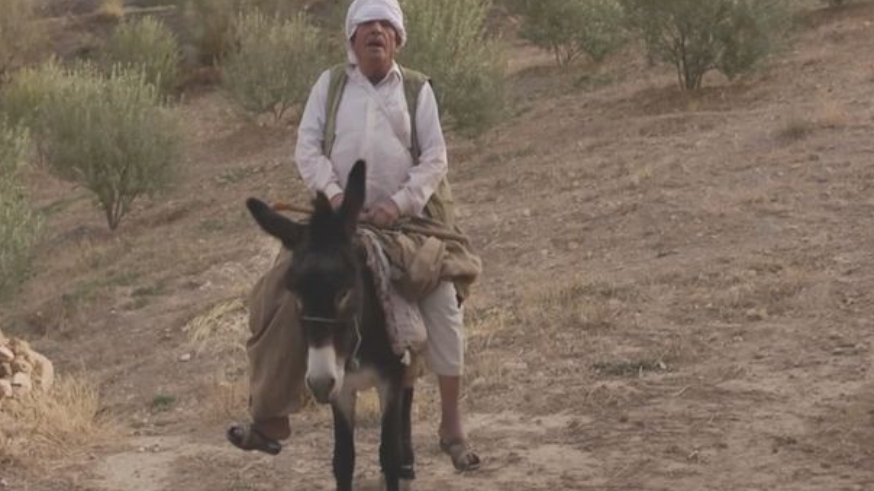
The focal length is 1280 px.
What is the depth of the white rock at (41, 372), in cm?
813.3
